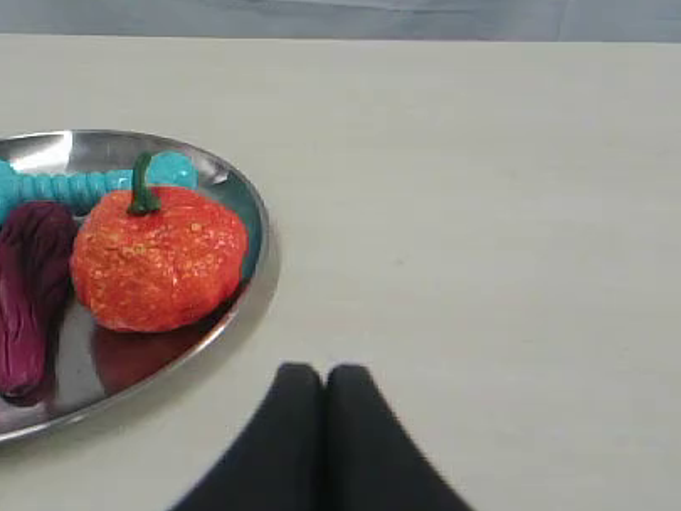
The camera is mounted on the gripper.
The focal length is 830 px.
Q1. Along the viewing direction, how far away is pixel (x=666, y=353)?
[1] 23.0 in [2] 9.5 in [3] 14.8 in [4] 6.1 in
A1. 3

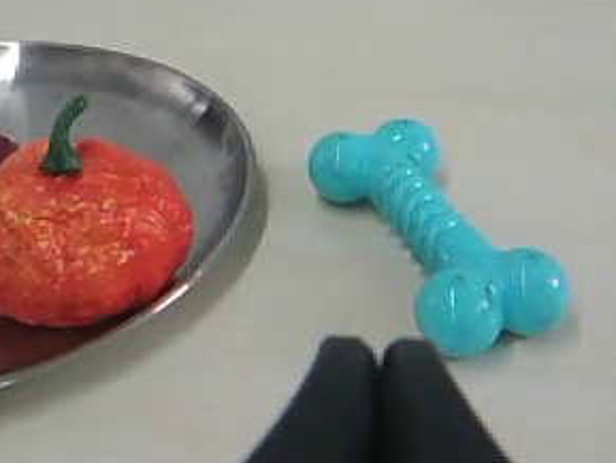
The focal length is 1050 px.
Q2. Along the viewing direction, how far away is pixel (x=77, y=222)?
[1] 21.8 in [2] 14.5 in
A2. 2

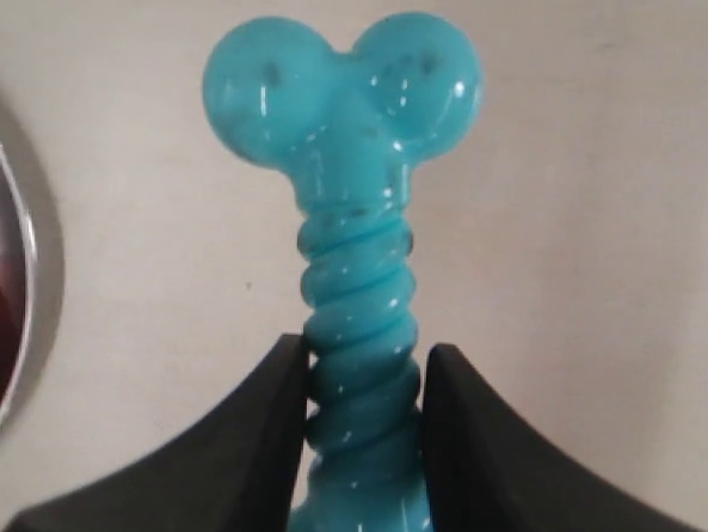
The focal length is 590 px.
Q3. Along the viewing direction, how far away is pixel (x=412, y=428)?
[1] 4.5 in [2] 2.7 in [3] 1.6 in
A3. 1

